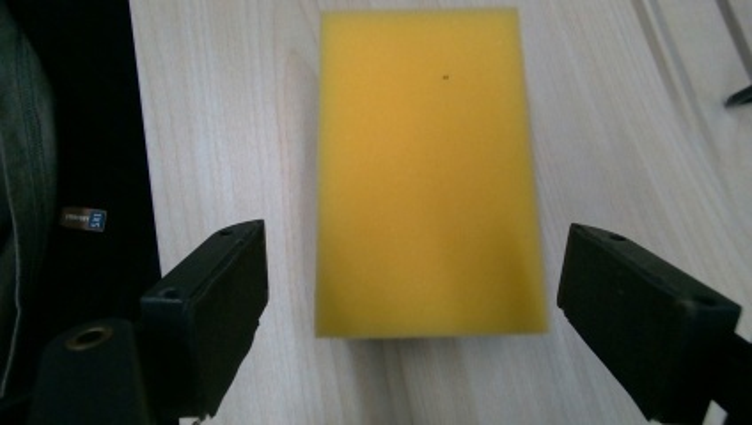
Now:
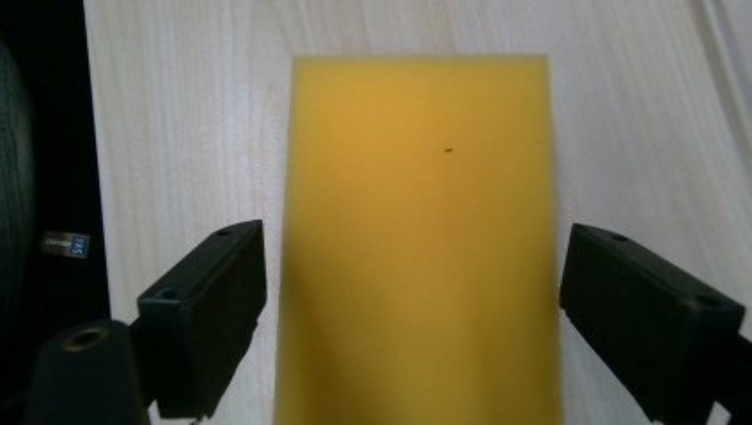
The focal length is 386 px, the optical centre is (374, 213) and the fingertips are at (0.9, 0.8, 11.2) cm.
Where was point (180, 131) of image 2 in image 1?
[216, 102]
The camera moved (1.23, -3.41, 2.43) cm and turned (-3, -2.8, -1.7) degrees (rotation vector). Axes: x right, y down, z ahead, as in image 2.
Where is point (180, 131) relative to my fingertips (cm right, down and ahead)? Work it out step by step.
In image 1: (216, 102)
Lens distortion: small
Corrected for the turn = (216, 102) rotated by (3, 2.8, 1.7) degrees = (239, 78)
Disparity in x = 239 - 180 = 59 px
Pixels from centre = 239 - 374 = -135 px
Depth = (focal length * move right - pixels from centre * move ahead) / disparity = (386 * 1.23 - (-135) * 2.43) / 59 = (474.78 - (-328.05)) / 59 = 802.83 / 59 = 13.6 cm
Right of the camera = (x - centre x) * depth / focal length = (180 - 374) * 13.6 / 386 = -6.8 cm
Down from the camera = (y - centre y) * depth / focal length = (131 - 213) * 13.6 / 386 = -2.9 cm
From the fingertips = (right, down, depth) - fingertips = (-6.8, -2.9, 13.6) - (0.9, 0.8, 11.2) = (-7.7, -3.7, 2.4) cm
Between the fingers? no
